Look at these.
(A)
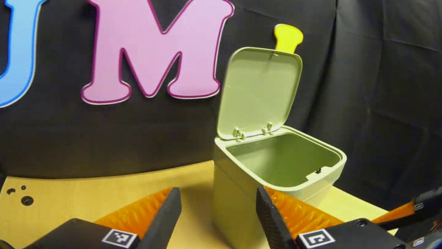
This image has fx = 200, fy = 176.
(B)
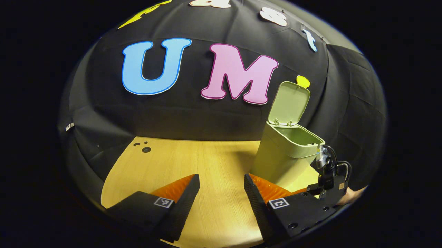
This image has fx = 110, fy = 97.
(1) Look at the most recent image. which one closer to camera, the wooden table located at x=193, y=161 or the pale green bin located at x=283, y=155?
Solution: The pale green bin.
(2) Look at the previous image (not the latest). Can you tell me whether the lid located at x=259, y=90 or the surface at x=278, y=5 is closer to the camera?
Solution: The lid located at x=259, y=90.
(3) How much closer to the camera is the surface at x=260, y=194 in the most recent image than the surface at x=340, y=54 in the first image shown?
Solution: 63.1 centimeters.
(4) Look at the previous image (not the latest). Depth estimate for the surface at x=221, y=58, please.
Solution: Around 45.5 centimeters.
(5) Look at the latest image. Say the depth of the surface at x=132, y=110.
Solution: Around 40.4 centimeters.
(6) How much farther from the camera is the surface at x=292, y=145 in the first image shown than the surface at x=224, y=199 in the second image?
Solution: 10.7 centimeters.
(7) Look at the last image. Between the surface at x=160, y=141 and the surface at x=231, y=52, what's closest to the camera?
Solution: The surface at x=231, y=52.
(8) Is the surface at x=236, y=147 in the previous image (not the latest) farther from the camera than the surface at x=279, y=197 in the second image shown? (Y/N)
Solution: Y.
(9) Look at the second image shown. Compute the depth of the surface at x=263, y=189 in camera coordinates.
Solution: Around 9.8 centimeters.
